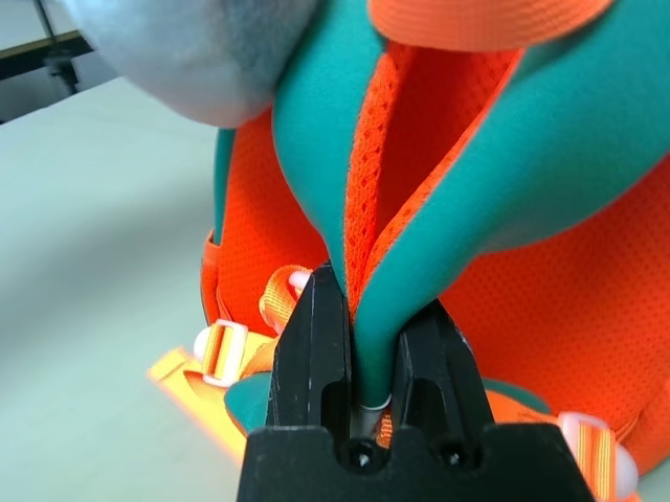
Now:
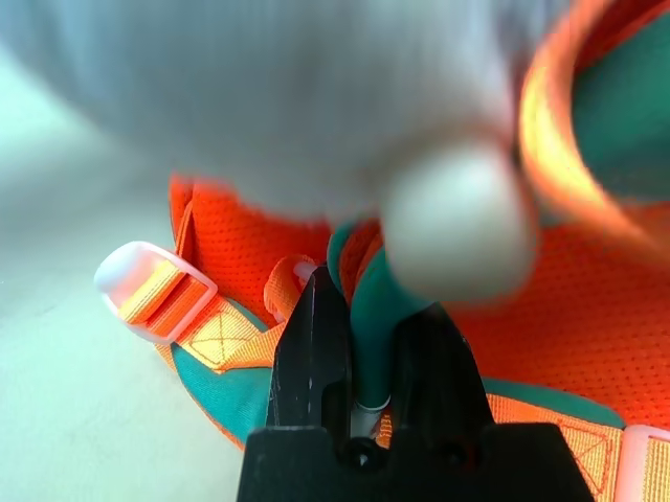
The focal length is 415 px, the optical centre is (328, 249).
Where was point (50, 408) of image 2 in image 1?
out of view
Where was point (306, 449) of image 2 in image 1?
on the gripper
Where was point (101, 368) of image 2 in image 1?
out of view
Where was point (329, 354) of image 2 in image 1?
on the gripper
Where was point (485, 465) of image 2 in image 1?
on the gripper
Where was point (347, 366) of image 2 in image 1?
on the gripper
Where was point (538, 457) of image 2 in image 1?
on the gripper
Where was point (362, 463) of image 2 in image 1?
on the gripper
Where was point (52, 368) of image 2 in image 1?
out of view
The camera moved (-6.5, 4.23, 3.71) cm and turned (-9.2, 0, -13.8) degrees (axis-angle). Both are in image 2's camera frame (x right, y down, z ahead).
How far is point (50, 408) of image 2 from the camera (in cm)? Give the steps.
Same point in image 1: out of view, so can't triangulate
Depth: about 17.2 cm
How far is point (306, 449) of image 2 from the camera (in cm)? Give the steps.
Same point in image 1: it moves with the camera, so can't triangulate
Depth: about 6.2 cm
